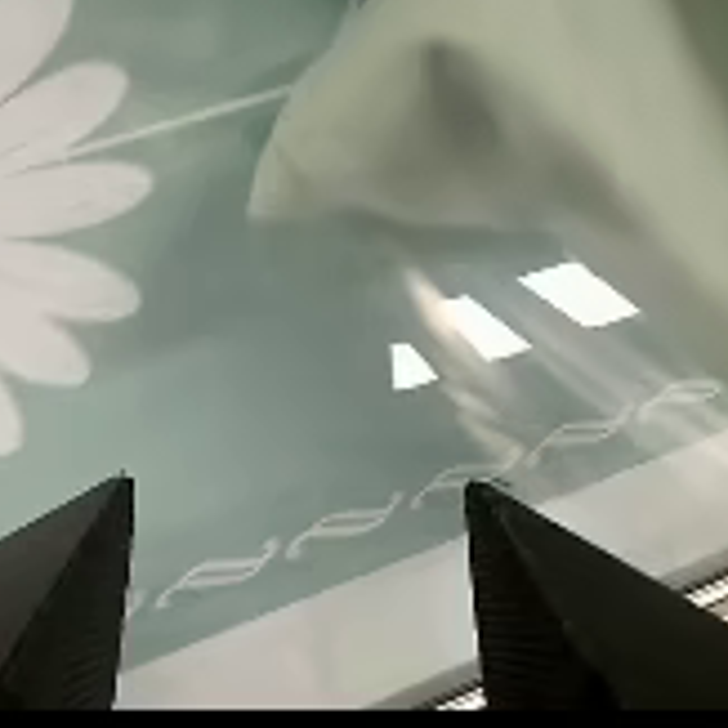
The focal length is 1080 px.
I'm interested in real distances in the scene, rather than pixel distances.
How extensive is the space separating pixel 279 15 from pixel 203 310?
0.214 feet

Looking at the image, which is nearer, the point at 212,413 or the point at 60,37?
the point at 60,37

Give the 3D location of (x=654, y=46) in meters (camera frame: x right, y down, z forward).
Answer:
(0.068, -0.075, 0.256)

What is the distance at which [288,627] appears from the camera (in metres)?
0.288

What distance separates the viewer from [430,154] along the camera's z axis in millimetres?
244

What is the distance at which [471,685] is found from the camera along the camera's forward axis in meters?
0.327

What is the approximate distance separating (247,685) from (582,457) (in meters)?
0.112

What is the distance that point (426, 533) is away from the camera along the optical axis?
29.4 cm

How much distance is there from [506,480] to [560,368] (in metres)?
0.035

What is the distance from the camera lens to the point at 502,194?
0.257 metres

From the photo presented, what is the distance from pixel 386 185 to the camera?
24.3cm

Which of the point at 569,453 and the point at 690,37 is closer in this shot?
the point at 690,37

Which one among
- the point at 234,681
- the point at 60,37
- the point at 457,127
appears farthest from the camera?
the point at 234,681

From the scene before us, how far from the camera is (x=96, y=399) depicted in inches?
9.28

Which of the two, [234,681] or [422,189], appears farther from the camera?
[234,681]

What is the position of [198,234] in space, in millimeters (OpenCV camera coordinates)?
(-36, -28, 230)

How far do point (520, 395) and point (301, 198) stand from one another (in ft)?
0.285

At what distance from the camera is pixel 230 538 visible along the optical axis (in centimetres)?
26.7

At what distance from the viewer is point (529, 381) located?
0.285m

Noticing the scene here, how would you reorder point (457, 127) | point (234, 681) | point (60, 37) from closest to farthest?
point (60, 37)
point (457, 127)
point (234, 681)

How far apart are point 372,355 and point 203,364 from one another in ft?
0.140

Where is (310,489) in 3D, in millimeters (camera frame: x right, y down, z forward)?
(-14, 32, 271)

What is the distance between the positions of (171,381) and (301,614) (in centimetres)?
8.3
